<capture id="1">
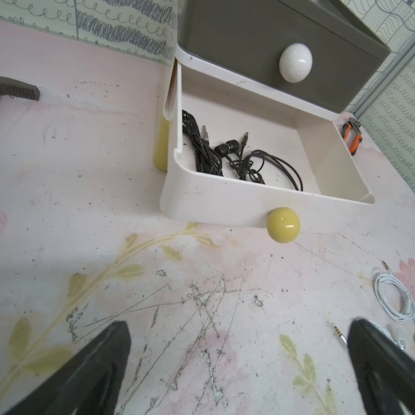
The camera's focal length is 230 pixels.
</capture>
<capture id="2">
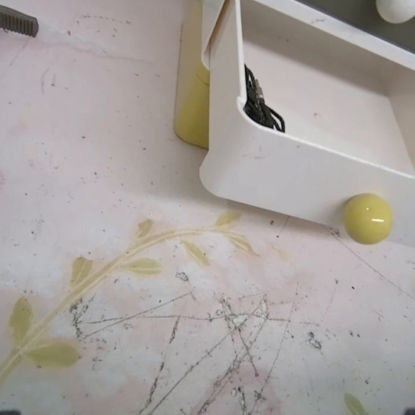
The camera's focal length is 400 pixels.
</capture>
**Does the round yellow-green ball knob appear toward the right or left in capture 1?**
right

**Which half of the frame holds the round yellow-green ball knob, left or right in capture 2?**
right

